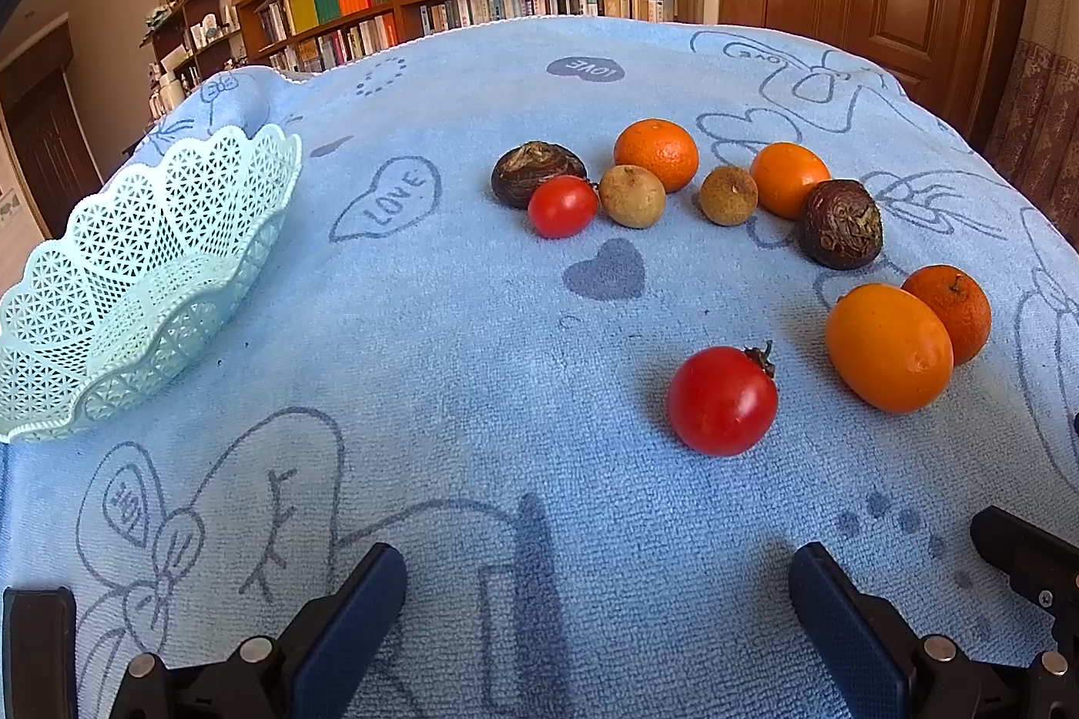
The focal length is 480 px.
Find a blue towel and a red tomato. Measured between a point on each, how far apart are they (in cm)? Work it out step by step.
Blue towel: pixel (599, 700), depth ~ 9.0 cm
Red tomato: pixel (723, 394), depth ~ 11.3 cm
Gap across the image ~ 7.3 cm
Depth gap = 11.3 - 9.0 = 2.3 cm
Total distance = sqrt(gap across the image**2 + depth gap**2) = sqrt(7.3**2 + 2.3**2) = 7.7 cm
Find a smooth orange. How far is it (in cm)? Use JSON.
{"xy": [890, 349], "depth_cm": 11.6}
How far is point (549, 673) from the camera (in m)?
0.093
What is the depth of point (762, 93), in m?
0.289
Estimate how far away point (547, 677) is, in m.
0.093
